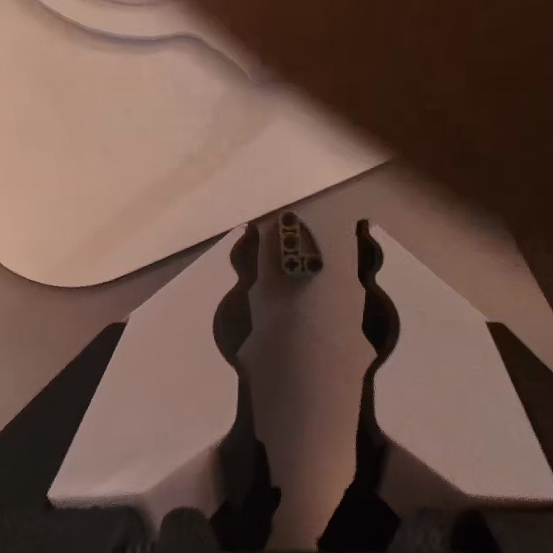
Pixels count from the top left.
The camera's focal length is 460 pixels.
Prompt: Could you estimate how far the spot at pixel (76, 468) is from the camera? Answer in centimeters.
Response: The spot at pixel (76, 468) sits 6.8 cm from the camera.

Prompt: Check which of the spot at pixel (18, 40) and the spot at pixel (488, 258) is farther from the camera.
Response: Of the spot at pixel (18, 40) and the spot at pixel (488, 258), the one with the larger depth is the spot at pixel (488, 258).

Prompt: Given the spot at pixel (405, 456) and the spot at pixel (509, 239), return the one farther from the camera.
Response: Out of the spot at pixel (405, 456) and the spot at pixel (509, 239), the one further from the camera is the spot at pixel (509, 239).

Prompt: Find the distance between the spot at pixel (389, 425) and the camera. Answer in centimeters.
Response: In camera coordinates, the spot at pixel (389, 425) has a depth of 7.1 cm.

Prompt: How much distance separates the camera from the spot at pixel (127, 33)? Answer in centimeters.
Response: The photo places the spot at pixel (127, 33) at a depth of 16.4 cm.

